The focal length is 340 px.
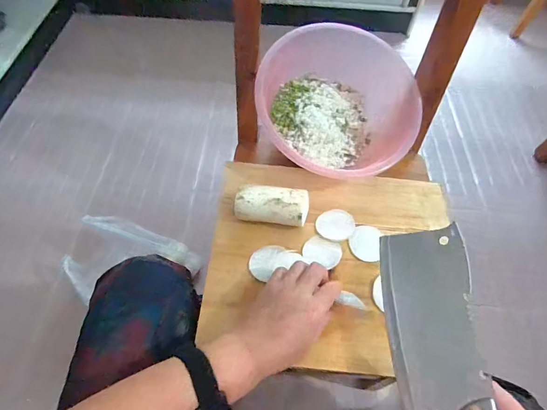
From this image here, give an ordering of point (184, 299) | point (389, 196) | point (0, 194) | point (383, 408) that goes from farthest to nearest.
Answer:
1. point (0, 194)
2. point (383, 408)
3. point (389, 196)
4. point (184, 299)

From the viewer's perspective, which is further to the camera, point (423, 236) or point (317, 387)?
point (317, 387)

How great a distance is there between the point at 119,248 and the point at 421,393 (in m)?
0.69

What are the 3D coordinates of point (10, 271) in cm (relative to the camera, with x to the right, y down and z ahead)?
(-70.3, 17.8, 91.4)

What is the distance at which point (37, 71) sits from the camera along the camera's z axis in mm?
1235

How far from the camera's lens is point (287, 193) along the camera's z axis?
18.87 inches

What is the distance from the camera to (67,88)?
1256mm

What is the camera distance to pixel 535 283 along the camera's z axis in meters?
1.03

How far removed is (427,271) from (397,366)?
0.11 metres

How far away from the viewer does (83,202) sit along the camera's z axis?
1.06 m

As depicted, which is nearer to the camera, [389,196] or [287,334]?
[287,334]

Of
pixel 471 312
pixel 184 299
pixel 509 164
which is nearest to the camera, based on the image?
pixel 471 312

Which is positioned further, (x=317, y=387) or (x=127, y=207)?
(x=127, y=207)

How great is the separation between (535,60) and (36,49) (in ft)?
6.65

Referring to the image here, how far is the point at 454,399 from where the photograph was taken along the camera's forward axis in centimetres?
33.5

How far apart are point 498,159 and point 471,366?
44.45 inches

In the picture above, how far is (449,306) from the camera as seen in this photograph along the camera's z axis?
0.36 metres

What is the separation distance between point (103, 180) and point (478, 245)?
1235 mm

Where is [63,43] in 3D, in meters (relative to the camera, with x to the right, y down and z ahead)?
(-0.817, -0.627, 1.331)

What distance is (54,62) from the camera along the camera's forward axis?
1.28m

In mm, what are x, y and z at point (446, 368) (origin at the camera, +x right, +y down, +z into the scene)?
(176, 167, 349)

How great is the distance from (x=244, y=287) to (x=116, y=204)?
0.81 meters

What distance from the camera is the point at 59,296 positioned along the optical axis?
889mm
